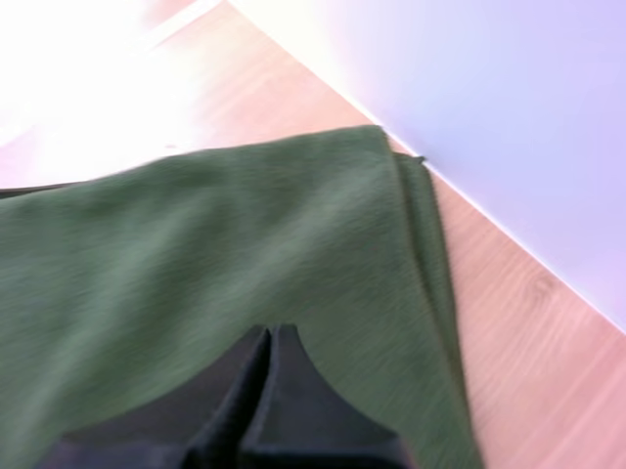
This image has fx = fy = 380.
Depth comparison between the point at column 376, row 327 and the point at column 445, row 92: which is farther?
the point at column 445, row 92
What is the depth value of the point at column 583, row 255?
8.5 inches
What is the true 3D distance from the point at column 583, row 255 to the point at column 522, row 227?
1.4 inches
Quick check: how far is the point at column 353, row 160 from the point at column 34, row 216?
8.4 inches
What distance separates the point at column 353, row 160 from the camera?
9.8 inches
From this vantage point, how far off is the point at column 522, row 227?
8.9 inches
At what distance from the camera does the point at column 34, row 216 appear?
9.8 inches
